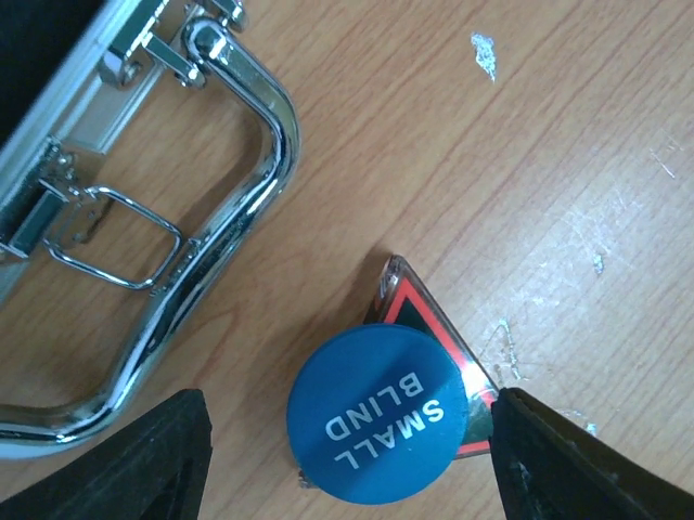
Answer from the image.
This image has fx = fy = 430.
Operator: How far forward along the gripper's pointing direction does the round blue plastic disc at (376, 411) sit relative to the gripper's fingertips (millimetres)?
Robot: 11 millimeters
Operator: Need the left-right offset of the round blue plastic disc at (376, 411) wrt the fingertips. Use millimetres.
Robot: 7 millimeters right
